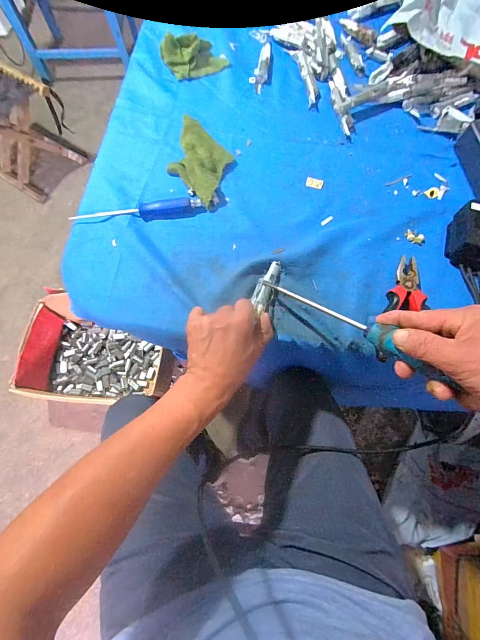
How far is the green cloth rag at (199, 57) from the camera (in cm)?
57.8
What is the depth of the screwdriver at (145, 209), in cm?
46.2
